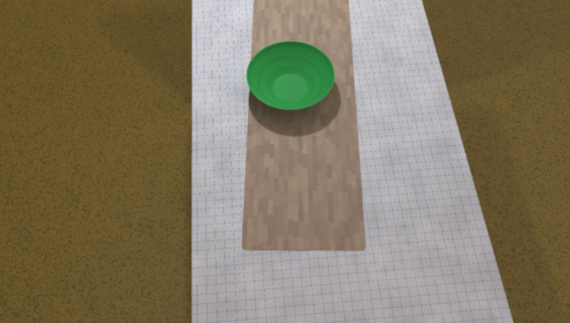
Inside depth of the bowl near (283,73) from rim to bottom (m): 0.041
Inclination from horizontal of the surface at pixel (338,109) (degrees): 0
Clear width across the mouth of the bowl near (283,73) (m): 0.166
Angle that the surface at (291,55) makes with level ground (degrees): 39
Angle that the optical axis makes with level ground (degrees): 59
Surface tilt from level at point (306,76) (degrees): 31
